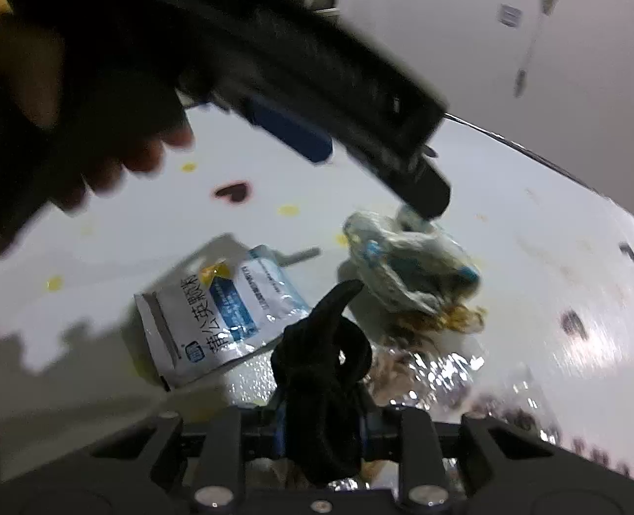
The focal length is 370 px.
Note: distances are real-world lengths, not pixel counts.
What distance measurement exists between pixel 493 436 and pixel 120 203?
0.316 metres

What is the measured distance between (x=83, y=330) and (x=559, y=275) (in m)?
0.371

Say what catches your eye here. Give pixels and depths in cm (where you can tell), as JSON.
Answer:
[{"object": "black knotted cloth", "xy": [324, 353], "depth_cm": 11.3}, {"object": "white-and-blue sachet", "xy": [218, 314], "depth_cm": 21.0}, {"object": "clear crinkled plastic bag", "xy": [434, 378]}]

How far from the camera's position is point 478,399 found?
19.0 centimetres

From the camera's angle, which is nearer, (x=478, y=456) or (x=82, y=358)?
(x=478, y=456)

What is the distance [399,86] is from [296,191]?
0.740ft

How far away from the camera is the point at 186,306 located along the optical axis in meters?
0.210

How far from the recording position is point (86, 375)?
18.3 cm

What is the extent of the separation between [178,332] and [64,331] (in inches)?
3.58

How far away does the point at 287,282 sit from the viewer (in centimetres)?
23.5

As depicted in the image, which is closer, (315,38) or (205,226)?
(315,38)

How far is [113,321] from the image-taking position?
21.0 cm

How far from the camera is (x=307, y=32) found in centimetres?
7.7

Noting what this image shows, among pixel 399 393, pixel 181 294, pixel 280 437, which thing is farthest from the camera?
pixel 181 294

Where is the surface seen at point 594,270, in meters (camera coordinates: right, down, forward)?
(0.262, 0.004, 0.273)

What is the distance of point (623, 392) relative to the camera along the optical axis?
0.626 feet

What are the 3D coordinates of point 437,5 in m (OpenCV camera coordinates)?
(0.323, -0.713, 0.796)

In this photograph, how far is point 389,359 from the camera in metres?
0.203
